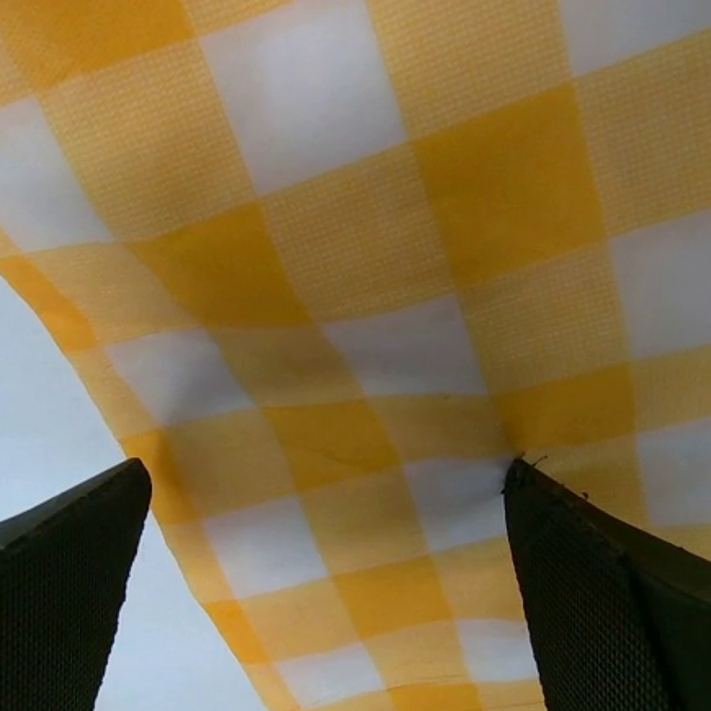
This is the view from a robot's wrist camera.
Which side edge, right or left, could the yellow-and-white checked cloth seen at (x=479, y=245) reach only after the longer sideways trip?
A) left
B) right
A

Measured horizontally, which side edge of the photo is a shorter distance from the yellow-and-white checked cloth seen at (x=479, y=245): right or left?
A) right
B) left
A

